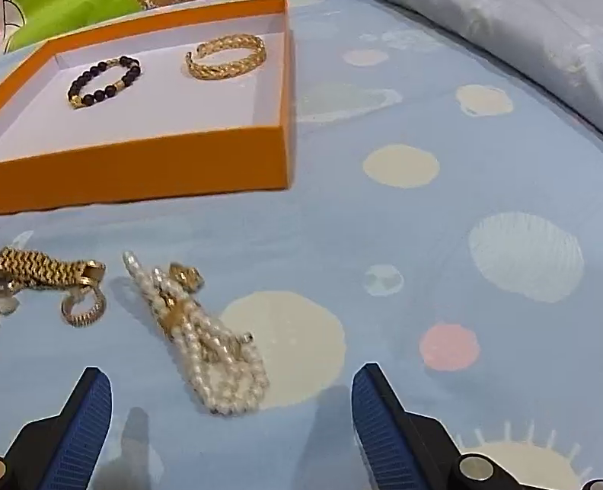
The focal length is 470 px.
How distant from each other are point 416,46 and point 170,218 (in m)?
0.22

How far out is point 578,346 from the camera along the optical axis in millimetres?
137

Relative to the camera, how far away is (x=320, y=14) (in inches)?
14.68

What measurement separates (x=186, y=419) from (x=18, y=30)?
19.08 inches

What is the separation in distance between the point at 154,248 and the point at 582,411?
166 millimetres

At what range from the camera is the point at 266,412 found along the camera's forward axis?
131 mm

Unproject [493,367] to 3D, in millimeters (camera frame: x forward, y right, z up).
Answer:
(136, 61, -37)

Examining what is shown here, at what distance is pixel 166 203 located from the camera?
20.1 cm

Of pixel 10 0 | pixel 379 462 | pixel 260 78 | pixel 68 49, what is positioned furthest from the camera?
pixel 10 0

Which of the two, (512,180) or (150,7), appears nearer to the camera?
(512,180)

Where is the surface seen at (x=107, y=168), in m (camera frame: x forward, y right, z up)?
(0.190, -0.083, 0.034)

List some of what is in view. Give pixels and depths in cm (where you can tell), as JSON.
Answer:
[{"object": "gold watch band", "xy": [39, 270]}, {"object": "pearl strand", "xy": [207, 337]}, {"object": "orange tray", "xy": [107, 177], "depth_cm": 19.3}, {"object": "black bead bracelet", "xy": [103, 81]}, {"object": "gold bangle", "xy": [225, 55]}]

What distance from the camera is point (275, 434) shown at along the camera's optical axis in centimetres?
12.6

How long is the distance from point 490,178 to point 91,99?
0.25 meters

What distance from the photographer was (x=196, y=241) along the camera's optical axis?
0.601 ft

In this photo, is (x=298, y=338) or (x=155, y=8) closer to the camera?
(x=298, y=338)

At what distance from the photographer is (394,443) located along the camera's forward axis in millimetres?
90

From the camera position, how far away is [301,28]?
1.148 ft
